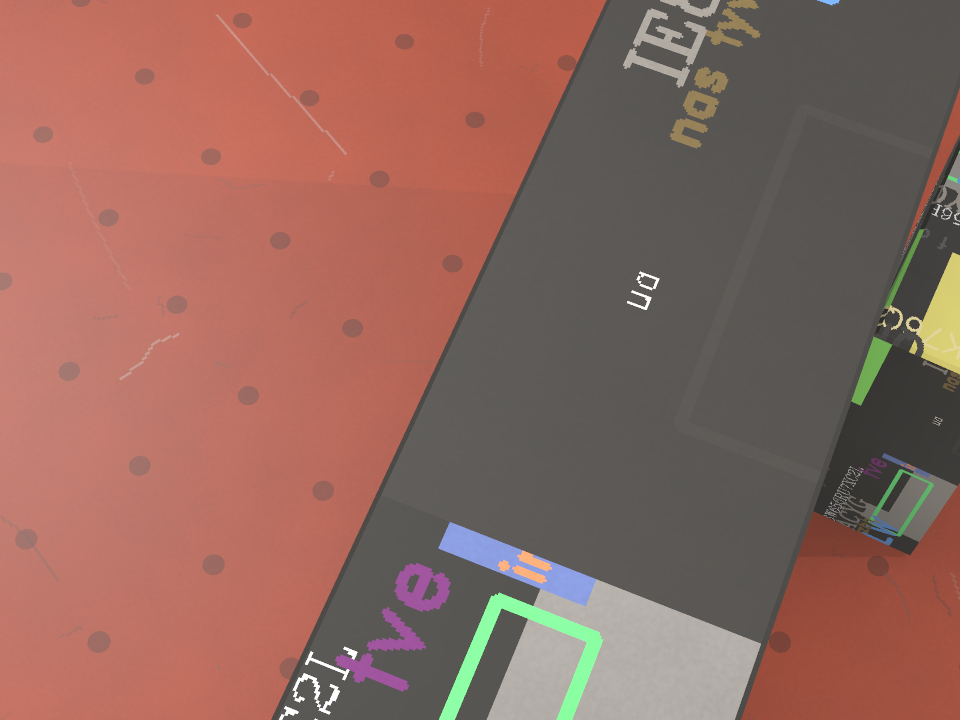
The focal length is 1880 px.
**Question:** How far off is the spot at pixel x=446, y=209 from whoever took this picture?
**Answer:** roughly 45.9 centimeters

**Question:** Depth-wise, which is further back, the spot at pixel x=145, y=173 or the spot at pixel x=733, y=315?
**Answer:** the spot at pixel x=145, y=173

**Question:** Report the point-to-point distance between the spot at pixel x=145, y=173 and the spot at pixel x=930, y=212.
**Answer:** roughly 19.4 centimeters

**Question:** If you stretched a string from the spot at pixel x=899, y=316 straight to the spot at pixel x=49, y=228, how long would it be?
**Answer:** roughly 20.8 centimeters

